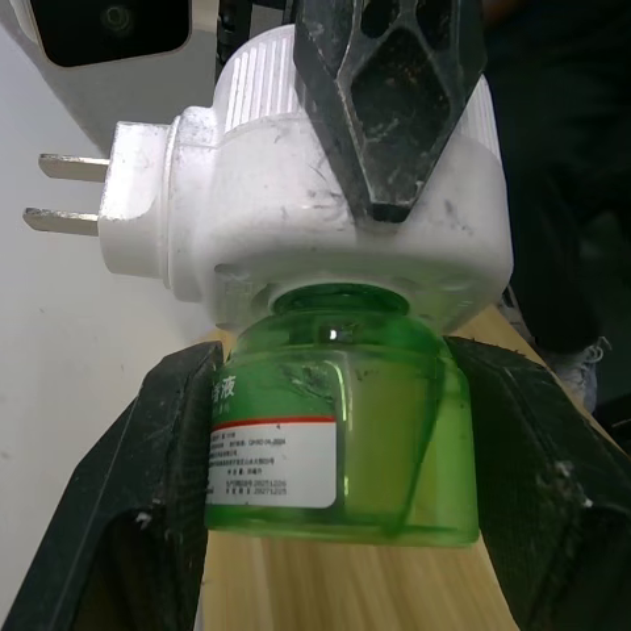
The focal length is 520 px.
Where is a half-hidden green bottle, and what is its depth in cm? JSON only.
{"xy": [343, 439], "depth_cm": 6.8}
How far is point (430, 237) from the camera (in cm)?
7.3
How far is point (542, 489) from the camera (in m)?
0.062
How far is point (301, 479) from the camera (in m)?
0.067
